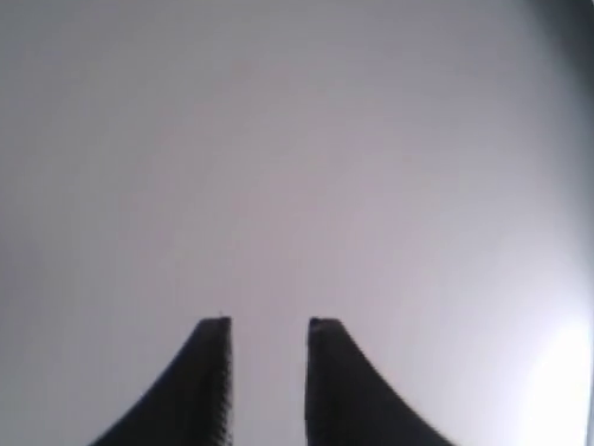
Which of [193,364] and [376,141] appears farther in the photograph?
[376,141]

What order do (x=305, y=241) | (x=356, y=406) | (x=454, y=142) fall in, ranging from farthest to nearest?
(x=454, y=142), (x=305, y=241), (x=356, y=406)

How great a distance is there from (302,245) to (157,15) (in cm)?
28.2

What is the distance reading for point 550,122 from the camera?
3.222 feet

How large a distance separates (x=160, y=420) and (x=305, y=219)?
578 millimetres

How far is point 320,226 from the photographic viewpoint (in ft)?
2.188

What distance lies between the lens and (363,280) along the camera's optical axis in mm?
703

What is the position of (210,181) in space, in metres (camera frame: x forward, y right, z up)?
(0.581, -0.088, 0.042)

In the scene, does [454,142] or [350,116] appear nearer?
[350,116]

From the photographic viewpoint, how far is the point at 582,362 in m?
0.995

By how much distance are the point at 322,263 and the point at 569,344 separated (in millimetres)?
534

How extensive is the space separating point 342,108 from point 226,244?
230 mm

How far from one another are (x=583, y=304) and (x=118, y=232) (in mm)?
815

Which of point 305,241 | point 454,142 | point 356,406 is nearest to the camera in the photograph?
point 356,406

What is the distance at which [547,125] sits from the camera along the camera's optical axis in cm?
97.6

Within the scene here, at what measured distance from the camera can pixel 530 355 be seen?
903mm

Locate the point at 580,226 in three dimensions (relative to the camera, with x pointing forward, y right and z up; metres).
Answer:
(1.024, 0.479, -0.005)

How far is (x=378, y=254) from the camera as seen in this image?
2.362 feet

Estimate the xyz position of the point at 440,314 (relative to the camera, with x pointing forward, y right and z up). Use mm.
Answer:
(785, 189, -120)

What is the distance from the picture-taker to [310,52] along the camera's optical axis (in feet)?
2.204

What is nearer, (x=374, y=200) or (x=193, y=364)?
(x=193, y=364)

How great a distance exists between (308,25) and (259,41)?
0.249 ft

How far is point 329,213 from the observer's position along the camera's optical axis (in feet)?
2.220
